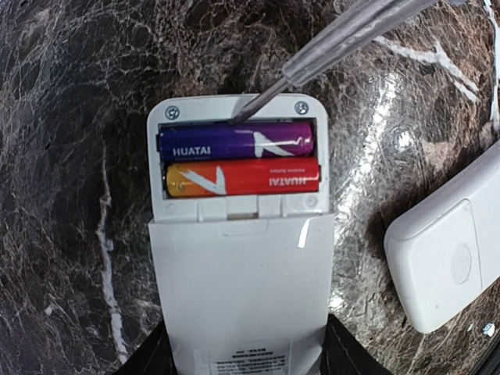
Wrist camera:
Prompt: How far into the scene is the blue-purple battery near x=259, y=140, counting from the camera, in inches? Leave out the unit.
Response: 2.9

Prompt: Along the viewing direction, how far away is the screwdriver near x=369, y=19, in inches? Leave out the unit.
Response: 1.4

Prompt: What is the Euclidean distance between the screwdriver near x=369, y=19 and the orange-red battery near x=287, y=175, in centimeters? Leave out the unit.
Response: 4.6

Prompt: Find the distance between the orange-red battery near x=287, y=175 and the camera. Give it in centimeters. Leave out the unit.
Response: 7.3

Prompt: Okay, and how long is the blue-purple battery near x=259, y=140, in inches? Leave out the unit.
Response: 1.7

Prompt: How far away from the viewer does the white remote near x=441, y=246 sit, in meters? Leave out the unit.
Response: 0.073

